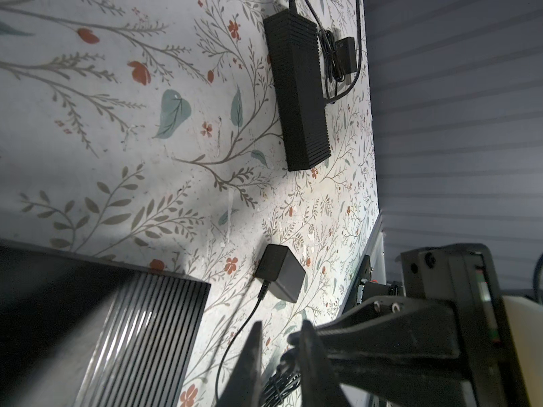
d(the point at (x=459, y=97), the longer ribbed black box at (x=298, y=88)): 505 millimeters.
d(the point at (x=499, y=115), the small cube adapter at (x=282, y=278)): 610 millimeters.
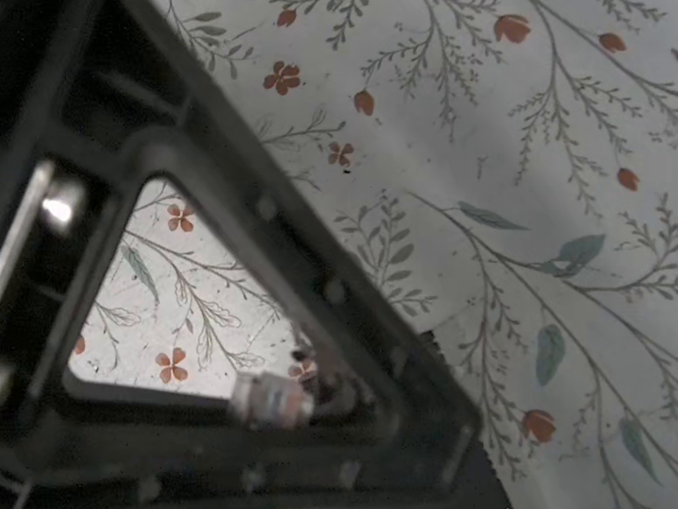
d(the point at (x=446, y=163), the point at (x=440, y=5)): 76 millimeters.
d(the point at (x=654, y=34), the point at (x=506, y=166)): 89 millimeters.
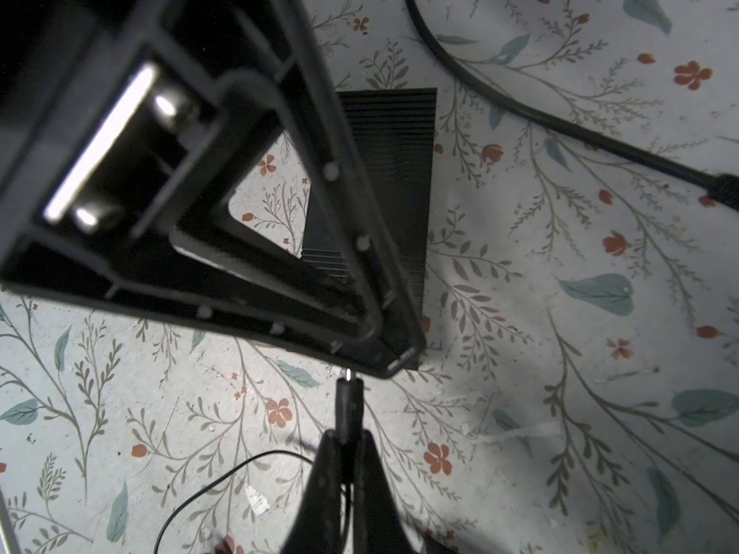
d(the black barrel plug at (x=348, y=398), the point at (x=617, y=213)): 173 millimeters.
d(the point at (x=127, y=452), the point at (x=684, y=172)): 343 millimeters.
